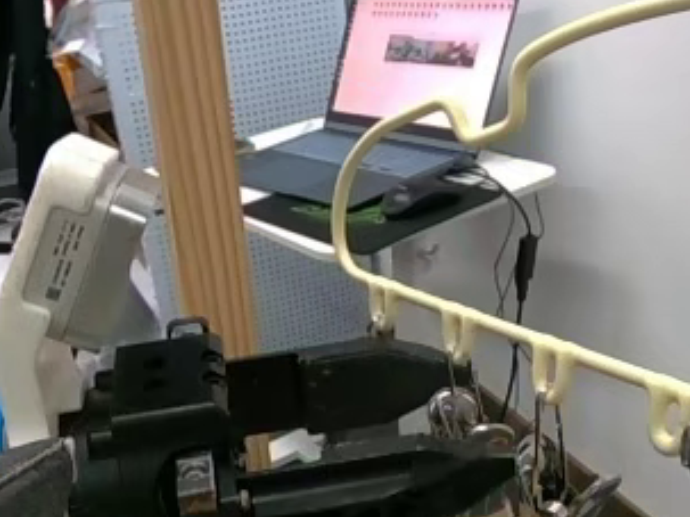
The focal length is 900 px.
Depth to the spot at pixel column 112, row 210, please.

204 millimeters

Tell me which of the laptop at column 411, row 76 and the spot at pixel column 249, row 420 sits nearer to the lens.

the spot at pixel column 249, row 420

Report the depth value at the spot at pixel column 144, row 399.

213 millimeters

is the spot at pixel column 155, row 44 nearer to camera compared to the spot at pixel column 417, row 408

no

